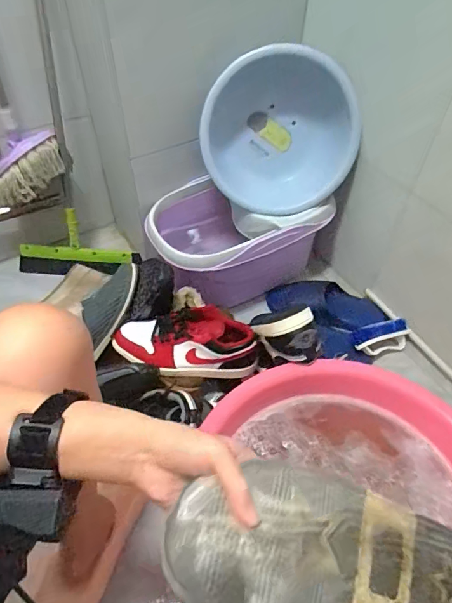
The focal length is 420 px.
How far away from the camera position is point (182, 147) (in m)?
0.931

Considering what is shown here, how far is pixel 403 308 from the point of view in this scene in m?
0.940

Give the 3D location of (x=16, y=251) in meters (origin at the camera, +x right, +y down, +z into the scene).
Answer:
(-0.552, -0.133, 1.118)

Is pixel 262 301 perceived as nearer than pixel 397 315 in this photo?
No

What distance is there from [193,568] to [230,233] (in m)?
0.843

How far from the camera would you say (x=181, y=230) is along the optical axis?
1.014 metres

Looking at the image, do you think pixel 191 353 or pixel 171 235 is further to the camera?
pixel 171 235

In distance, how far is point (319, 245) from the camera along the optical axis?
1067 mm

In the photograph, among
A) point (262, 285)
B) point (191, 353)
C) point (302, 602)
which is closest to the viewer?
point (302, 602)

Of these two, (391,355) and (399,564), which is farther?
(391,355)

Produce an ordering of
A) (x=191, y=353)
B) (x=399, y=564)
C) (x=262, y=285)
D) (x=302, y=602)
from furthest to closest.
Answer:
(x=262, y=285) > (x=191, y=353) > (x=399, y=564) > (x=302, y=602)

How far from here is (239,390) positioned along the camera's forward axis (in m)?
0.692

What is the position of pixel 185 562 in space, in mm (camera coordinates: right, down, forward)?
(-27, 175, 284)

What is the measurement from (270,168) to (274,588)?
87.5 cm

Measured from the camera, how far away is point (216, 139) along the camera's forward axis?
0.942m

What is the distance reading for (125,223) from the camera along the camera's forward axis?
1212 millimetres

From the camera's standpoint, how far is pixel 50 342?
0.392 meters

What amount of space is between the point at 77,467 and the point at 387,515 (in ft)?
0.803

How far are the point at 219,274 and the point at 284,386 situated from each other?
11.18 inches

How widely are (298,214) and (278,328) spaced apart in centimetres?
34.4

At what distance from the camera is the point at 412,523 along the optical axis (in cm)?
34.7

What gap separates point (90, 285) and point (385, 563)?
92.0 centimetres

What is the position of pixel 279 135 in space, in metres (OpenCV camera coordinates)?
(0.122, -0.377, 0.964)
